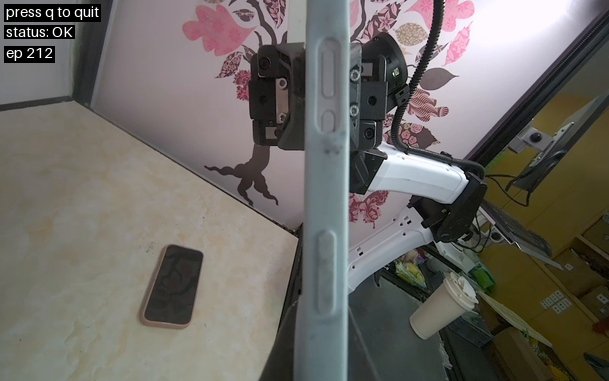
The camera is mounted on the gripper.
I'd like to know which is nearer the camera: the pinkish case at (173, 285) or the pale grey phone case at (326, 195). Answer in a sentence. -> The pale grey phone case sits closer.
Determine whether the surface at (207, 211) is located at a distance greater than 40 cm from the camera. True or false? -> True
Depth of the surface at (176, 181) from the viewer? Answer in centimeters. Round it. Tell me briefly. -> 66 cm or so.
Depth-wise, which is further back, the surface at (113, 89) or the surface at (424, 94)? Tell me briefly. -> Farther: the surface at (113, 89)
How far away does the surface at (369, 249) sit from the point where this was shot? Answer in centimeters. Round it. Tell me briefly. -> 47 cm or so.
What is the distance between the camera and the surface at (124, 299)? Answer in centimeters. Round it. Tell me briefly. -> 41 cm.
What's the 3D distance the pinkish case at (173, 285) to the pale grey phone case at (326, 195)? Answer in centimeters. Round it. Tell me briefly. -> Roughly 49 cm.
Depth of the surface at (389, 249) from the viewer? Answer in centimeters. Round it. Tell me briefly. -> 44 cm, roughly.
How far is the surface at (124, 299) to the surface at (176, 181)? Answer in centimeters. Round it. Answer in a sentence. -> The distance is about 31 cm.
